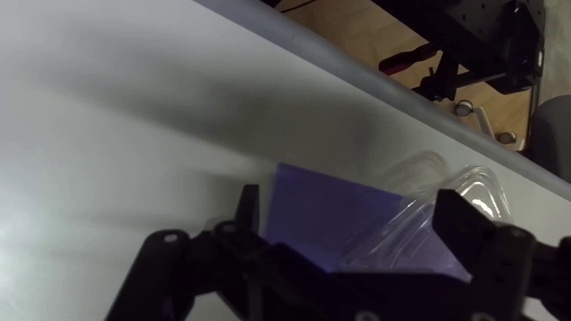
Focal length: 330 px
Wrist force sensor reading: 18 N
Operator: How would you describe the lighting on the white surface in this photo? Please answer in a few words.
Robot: Dim and uneven, with soft shadows
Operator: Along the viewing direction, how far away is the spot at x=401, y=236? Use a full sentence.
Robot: Judging by eye, the spot at x=401, y=236 is 314 millimetres from the camera.
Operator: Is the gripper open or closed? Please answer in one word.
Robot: Open
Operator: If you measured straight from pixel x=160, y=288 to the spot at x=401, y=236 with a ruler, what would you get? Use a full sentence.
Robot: The distance of pixel x=160, y=288 from the spot at x=401, y=236 is about 272 millimetres.
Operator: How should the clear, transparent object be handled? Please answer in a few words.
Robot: Gently, with light grip force
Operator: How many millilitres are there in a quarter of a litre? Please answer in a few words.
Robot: 250 millilitres
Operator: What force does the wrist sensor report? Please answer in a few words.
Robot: 18 N
